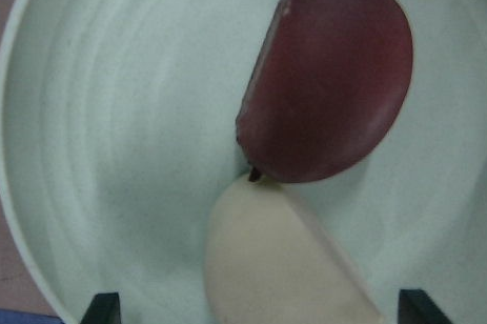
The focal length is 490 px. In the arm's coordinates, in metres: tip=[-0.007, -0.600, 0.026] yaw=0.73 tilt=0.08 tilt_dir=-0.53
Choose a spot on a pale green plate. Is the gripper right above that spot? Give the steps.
Pale green plate: pixel (146, 0)
Going straight down, the gripper lands at: (256, 305)
Gap right in the picture ≈ -0.035 m
Gap up in the picture ≈ 0.099 m
Picture right, in the arm's axes = (cos(yaw), sin(yaw)) = (cos(0.73), sin(0.73)) = (0.745, 0.667)
Picture up, in the arm's axes = (-sin(yaw), cos(yaw)) = (-0.667, 0.745)
Move = gap right × picture right + gap up × picture up = -0.035 × (0.745, 0.667) + 0.099 × (-0.667, 0.745) = (-0.092, 0.050) m
New position = tip + move = (-0.007, -0.600) + (-0.092, 0.050) = (-0.099, -0.550) m
Distance to move = √((-0.092)² + 0.050²) = 0.105 m
Lined up (within 0.02 m)? 0.105 ≥ 0.02, so no
